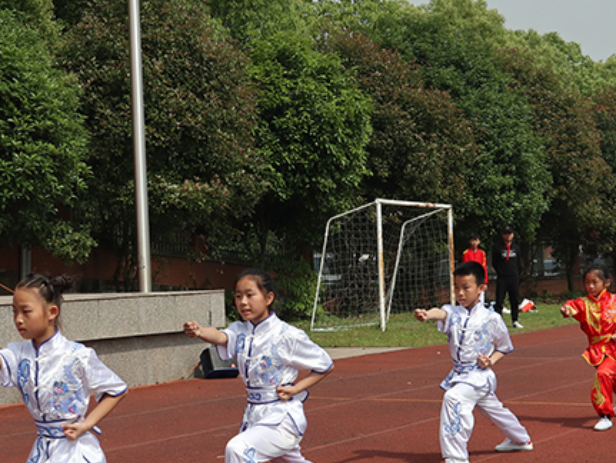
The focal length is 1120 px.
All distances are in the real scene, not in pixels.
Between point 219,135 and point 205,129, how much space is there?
0.27 m

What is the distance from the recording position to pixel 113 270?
2297 centimetres

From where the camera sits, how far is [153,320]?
1411 cm

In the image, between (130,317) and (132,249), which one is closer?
(130,317)

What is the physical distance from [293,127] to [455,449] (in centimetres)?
1459

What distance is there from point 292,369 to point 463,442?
7.11 ft

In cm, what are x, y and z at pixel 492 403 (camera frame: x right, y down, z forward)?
(132, 123, 800)

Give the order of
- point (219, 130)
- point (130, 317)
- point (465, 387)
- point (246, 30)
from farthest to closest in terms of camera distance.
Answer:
point (246, 30), point (219, 130), point (130, 317), point (465, 387)

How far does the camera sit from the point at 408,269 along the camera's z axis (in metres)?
24.5

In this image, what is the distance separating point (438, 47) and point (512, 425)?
21476mm

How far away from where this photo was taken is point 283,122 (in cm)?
2172

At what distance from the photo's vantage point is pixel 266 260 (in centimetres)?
2432

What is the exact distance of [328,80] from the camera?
22534 millimetres

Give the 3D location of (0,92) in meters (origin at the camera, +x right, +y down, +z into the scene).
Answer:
(-4.31, -1.95, 15.78)

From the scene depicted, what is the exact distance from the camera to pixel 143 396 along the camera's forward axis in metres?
12.8

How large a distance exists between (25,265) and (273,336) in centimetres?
1447

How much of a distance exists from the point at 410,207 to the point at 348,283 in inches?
103

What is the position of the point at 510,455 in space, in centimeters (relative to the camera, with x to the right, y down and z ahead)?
(149, 164, 819)

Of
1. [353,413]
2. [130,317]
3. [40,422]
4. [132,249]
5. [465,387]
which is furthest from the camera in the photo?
[132,249]

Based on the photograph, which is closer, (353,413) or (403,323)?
(353,413)

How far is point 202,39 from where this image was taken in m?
18.8

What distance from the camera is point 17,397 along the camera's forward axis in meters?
12.3
